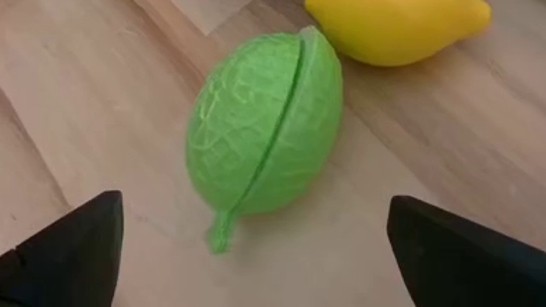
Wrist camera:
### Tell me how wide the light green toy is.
about 6.3 cm

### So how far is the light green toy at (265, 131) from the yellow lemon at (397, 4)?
about 6.6 cm

